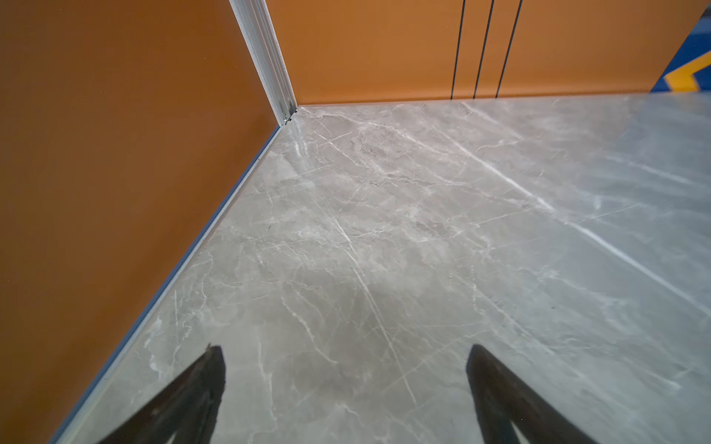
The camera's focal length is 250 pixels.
lens-to-spot at (x=324, y=142) distance (mm) = 415
nearer to lens (the spot at (x=348, y=403) / the spot at (x=103, y=67)) = spot at (x=348, y=403)
depth at the spot at (x=163, y=47) (mm) = 319
more distant: the spot at (x=339, y=148) or the spot at (x=601, y=396) = spot at (x=339, y=148)
estimated depth of the spot at (x=256, y=385) (mm) = 210
